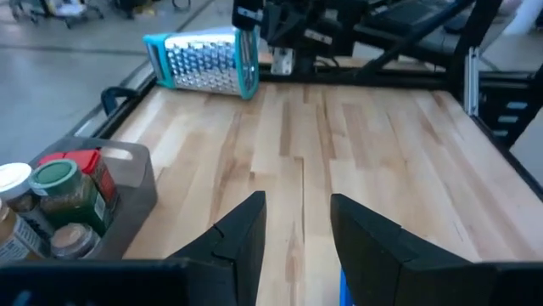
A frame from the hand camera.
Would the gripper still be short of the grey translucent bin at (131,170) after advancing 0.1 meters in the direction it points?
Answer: Yes.
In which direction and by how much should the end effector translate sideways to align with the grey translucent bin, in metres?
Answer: 0.217 meters left.
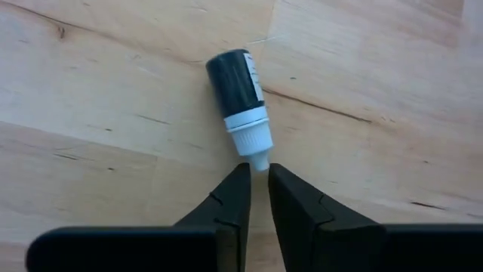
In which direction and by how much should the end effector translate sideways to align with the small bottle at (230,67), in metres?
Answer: 0.014 meters left.
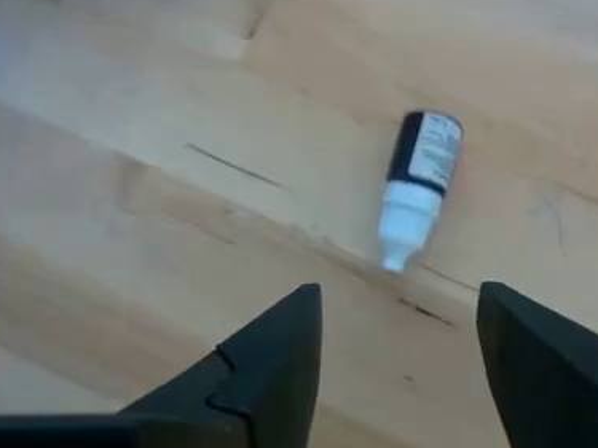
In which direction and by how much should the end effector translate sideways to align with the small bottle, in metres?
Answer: 0.007 meters right.
